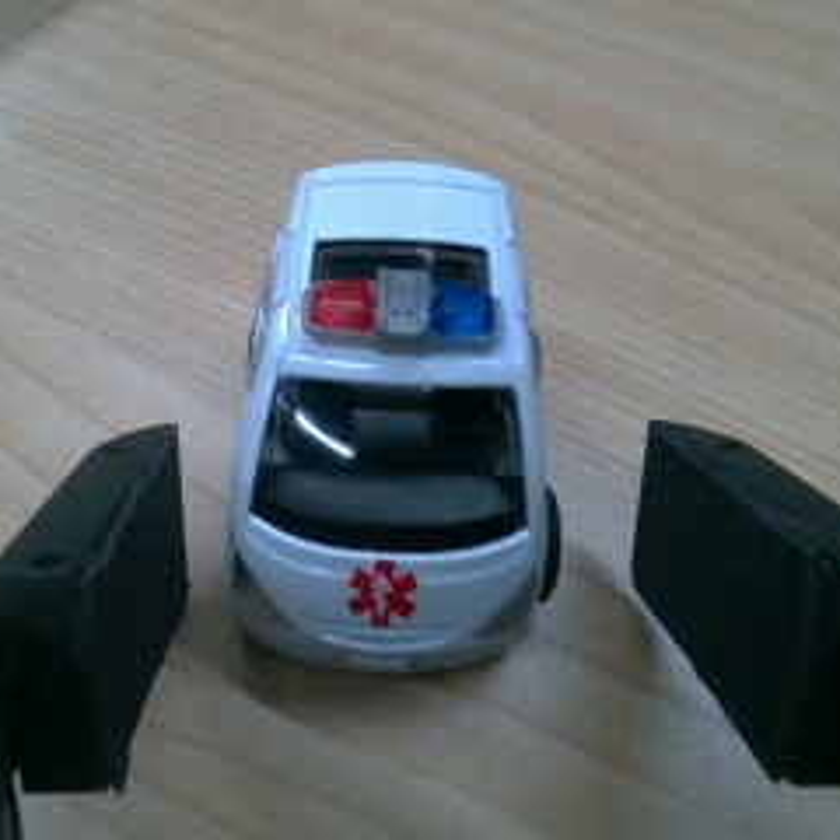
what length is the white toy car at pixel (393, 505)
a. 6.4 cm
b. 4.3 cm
a

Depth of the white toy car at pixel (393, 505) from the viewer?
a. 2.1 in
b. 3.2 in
b

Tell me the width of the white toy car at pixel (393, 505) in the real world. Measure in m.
0.031 m

